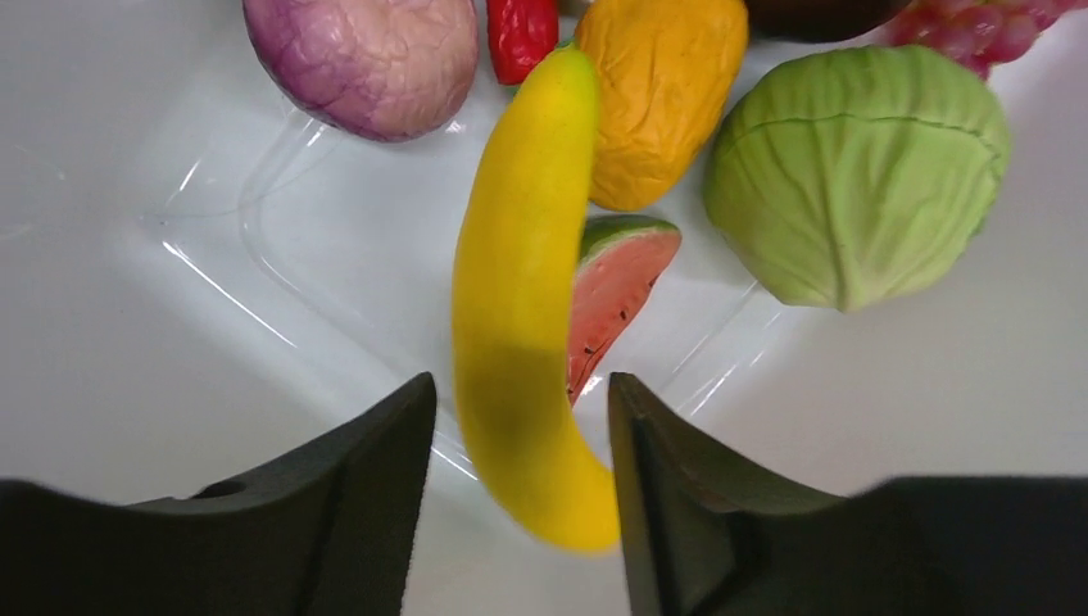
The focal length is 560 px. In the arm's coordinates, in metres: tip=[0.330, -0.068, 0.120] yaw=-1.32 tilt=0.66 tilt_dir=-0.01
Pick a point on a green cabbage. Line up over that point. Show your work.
Green cabbage: at (862, 144)
Going straight down, the gripper lands at: (521, 382)
Offset right in the image ≈ 0.110 m
Offset up in the image ≈ 0.065 m
Image right, in the arm's axes = (cos(yaw), sin(yaw)) = (cos(-1.32), sin(-1.32)) = (0.248, -0.969)
Image up, in the arm's axes = (-sin(yaw), cos(yaw)) = (0.969, 0.248)
Move = offset right · image right + offset up · image up = 0.110 · (0.248, -0.969) + 0.065 · (0.969, 0.248) = (0.090, -0.090) m
Target = tip + move = (0.330, -0.068) + (0.090, -0.090) = (0.420, -0.158) m
Distance to move = √(0.090² + (-0.090)²) = 0.127 m
Lined up already (within 0.02 m)? 0.127 ≥ 0.02, so no
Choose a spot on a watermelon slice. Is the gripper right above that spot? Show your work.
Watermelon slice: at (629, 240)
Going straight down, the gripper lands at: (521, 382)
Offset right in the image ≈ 0.056 m
Offset up in the image ≈ 0.030 m
Image right, in the arm's axes = (cos(yaw), sin(yaw)) = (cos(-1.32), sin(-1.32)) = (0.248, -0.969)
Image up, in the arm's axes = (-sin(yaw), cos(yaw)) = (0.969, 0.248)
Move = offset right · image right + offset up · image up = 0.056 · (0.248, -0.969) + 0.030 · (0.969, 0.248) = (0.043, -0.047) m
Target = tip + move = (0.330, -0.068) + (0.043, -0.047) = (0.373, -0.115) m
Distance to move = √(0.043² + (-0.047)²) = 0.064 m
Lined up (within 0.02 m)? 0.064 ≥ 0.02, so no
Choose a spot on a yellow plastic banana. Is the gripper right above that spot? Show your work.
Yellow plastic banana: at (545, 478)
Going straight down, the gripper lands at: (521, 382)
Offset right in the image ≈ 0.008 m
Offset up in the image ≈ -0.032 m
Image right, in the arm's axes = (cos(yaw), sin(yaw)) = (cos(-1.32), sin(-1.32)) = (0.248, -0.969)
Image up, in the arm's axes = (-sin(yaw), cos(yaw)) = (0.969, 0.248)
Move = offset right · image right + offset up · image up = 0.008 · (0.248, -0.969) + (-0.032) · (0.969, 0.248) = (-0.029, -0.016) m
Target = tip + move = (0.330, -0.068) + (-0.029, -0.016) = (0.301, -0.084) m
Distance to move = √((-0.029)² + (-0.016)²) = 0.033 m
Lined up (within 0.02 m)? 0.033 ≥ 0.02, so no
